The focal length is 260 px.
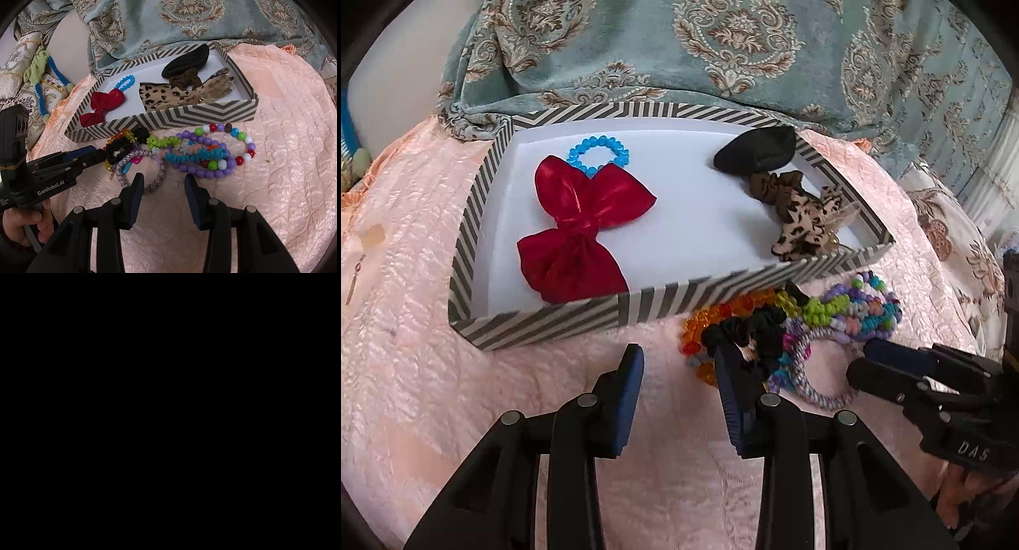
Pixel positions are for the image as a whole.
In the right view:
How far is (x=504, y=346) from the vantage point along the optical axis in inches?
4.14

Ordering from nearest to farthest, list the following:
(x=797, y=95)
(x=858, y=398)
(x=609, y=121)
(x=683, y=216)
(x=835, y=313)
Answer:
(x=858, y=398), (x=835, y=313), (x=683, y=216), (x=609, y=121), (x=797, y=95)

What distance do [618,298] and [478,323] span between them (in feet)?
0.20

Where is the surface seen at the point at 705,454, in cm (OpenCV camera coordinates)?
(1.2, 7.8, 10.1)

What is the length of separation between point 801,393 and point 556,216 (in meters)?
0.17

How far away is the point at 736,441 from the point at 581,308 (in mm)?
75

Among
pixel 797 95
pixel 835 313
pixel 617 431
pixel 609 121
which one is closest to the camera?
pixel 617 431

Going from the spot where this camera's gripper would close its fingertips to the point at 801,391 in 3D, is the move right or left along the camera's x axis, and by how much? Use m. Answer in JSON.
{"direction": "right", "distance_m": 0.064}

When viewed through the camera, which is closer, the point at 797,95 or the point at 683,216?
the point at 683,216

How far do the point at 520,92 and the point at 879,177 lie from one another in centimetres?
57.8

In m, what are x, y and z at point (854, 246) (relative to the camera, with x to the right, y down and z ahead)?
(0.173, -0.037, 0.215)

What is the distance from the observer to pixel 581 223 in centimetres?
13.9

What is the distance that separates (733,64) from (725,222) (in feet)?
1.02

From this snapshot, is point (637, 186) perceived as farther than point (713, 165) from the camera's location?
No

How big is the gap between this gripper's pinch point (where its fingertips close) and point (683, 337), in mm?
8

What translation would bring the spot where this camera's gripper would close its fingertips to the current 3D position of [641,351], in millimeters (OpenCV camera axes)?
(-17, -4, -16)

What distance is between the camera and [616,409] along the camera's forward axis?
0.07 meters

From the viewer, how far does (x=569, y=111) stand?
20.4 cm

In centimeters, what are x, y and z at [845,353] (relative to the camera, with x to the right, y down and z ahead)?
(11.1, 4.7, 14.4)

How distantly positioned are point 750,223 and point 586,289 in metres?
0.14

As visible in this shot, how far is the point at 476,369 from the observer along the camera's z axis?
99mm

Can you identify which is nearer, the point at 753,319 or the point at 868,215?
the point at 753,319

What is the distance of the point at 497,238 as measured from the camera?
14.4cm

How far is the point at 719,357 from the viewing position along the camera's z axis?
0.11m

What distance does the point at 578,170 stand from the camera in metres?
0.15

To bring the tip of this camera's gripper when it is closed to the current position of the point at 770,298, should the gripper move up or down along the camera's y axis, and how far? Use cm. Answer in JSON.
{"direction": "up", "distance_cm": 2.6}

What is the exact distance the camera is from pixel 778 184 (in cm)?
20.8
